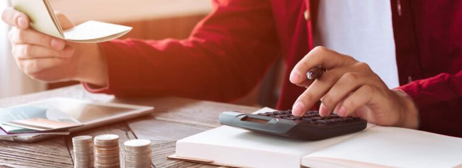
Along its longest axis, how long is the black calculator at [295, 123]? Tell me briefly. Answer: Judging from the image, the black calculator at [295, 123] is about 170 mm long.
